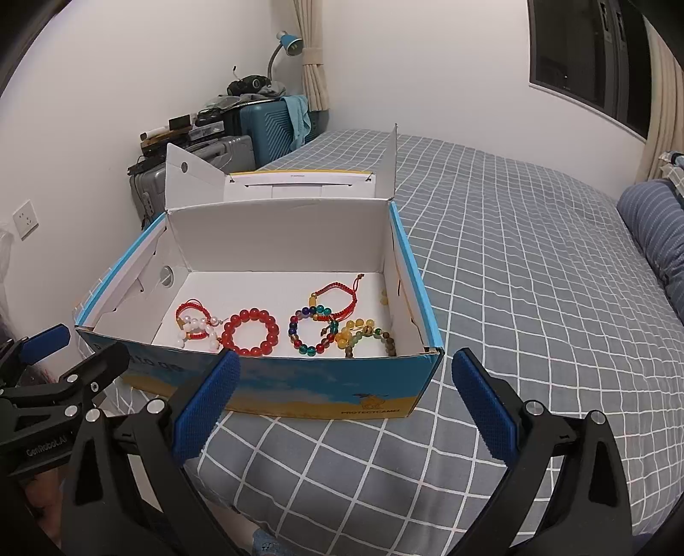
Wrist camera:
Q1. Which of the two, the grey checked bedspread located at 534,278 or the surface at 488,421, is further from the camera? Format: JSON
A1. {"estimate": "grey checked bedspread located at 534,278"}

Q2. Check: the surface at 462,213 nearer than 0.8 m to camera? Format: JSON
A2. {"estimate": true}

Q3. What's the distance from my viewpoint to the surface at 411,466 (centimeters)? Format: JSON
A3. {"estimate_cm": 18.4}

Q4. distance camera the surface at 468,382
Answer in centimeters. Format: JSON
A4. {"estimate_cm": 9.1}

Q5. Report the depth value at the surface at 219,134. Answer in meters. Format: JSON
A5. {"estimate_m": 0.784}

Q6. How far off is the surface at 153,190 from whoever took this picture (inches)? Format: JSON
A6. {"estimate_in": 23.1}

